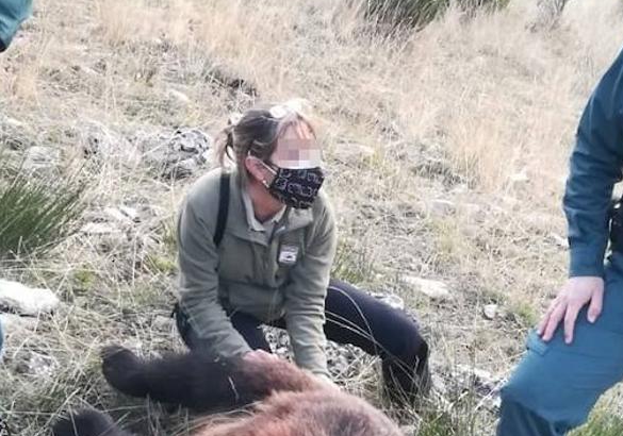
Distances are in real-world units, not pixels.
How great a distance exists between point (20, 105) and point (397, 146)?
7.99 ft

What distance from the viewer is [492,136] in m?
7.27

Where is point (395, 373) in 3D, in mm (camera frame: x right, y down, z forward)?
(304, 561, 4106)

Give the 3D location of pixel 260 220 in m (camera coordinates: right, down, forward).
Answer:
(-0.17, 0.01, 3.65)

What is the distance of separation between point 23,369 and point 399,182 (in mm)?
3111

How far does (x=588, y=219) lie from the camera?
3.56m

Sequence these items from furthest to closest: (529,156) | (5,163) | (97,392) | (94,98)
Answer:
(529,156), (94,98), (5,163), (97,392)

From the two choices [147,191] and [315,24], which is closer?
[147,191]

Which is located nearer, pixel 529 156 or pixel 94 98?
pixel 94 98

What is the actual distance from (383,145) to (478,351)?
7.52 feet

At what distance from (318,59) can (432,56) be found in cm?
135

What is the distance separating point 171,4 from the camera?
7.79 metres

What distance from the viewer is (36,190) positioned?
14.1 feet

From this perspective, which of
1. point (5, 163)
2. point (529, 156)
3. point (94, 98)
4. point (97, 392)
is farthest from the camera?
point (529, 156)

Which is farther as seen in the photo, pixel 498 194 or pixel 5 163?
pixel 498 194

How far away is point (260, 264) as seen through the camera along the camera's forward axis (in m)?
3.74

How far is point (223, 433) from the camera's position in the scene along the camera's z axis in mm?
3249

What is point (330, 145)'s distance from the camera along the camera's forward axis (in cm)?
655

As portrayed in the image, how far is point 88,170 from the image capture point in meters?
5.10

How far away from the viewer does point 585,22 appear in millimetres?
12709

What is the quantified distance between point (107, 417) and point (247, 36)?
4.44 meters

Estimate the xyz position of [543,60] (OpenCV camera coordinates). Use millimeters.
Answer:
(2126, -1447, 10231)

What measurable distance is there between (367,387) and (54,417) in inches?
48.3
